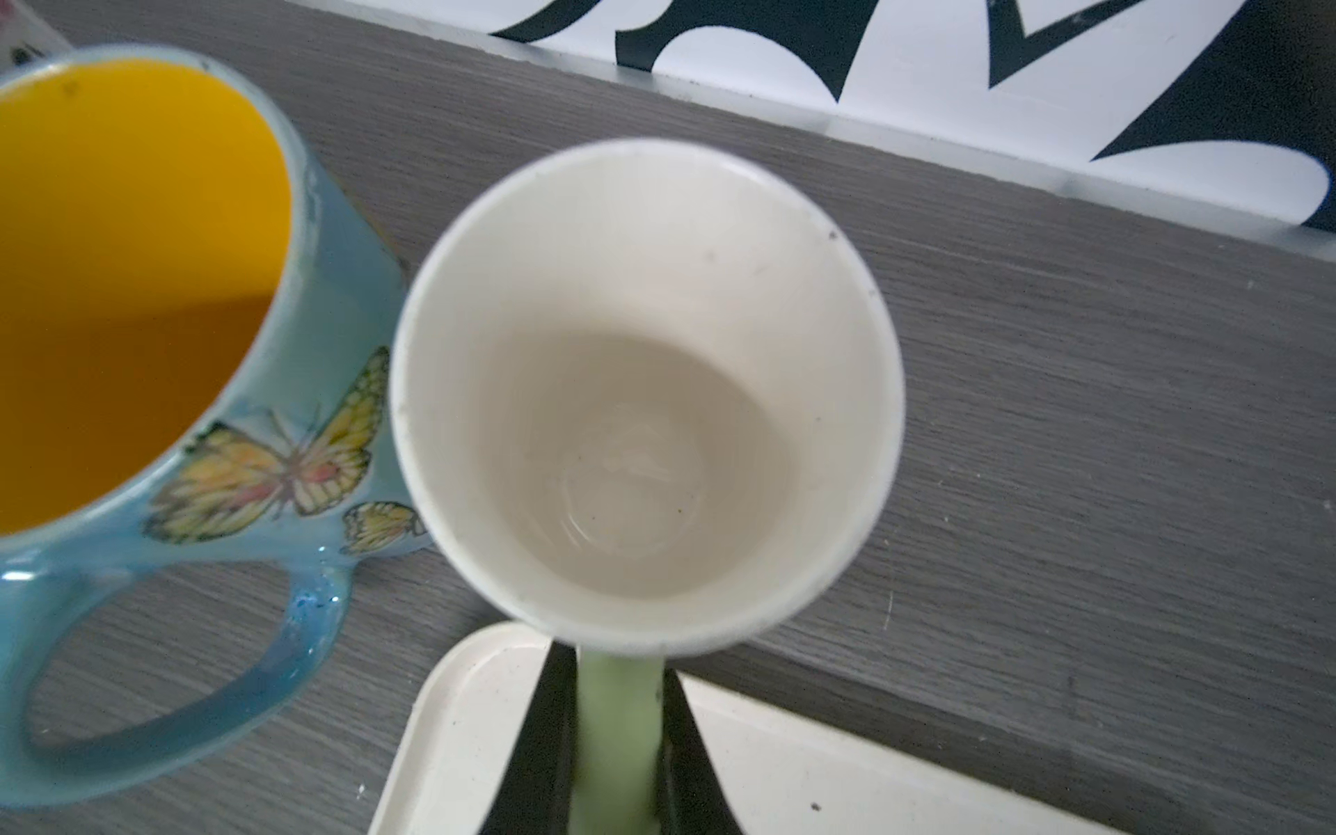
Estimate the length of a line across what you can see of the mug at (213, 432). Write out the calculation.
True size ≈ 13.8 cm
Opposite edges: (213, 60), (213, 749)
Size in pixels = 749 − 60 = 689 px
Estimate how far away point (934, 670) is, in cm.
16.3
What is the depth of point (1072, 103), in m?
0.210
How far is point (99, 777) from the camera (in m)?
0.087
